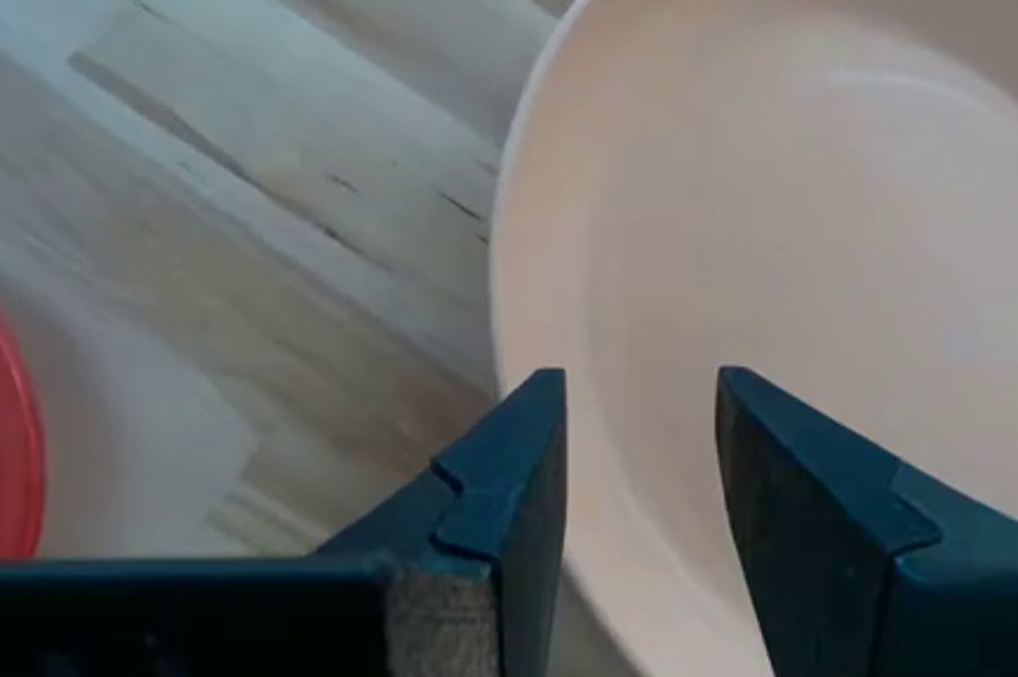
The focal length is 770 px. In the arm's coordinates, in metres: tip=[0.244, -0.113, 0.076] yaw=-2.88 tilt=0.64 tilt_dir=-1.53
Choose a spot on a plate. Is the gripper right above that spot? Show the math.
Plate: at (918, 243)
Going straight down, the gripper lands at: (562, 430)
Error right in the picture: about 0.108 m
Error up in the picture: about 0.056 m
Picture right, in the arm's axes = (cos(yaw), sin(yaw)) = (cos(-2.88), sin(-2.88)) = (-0.966, -0.259)
Picture up, in the arm's axes = (-sin(yaw), cos(yaw)) = (0.259, -0.966)
Move = error right * picture right + error up * picture up = 0.108 * (-0.966, -0.259) + 0.056 * (0.259, -0.966) = (-0.090, -0.082) m
Goal = tip + move = (0.244, -0.113) + (-0.090, -0.082) = (0.154, -0.195) m
Length of the move = sqrt((-0.090)^2 + (-0.082)^2) = 0.122 m
Lined up (within 0.02 m)? 0.122 >= 0.02, so no
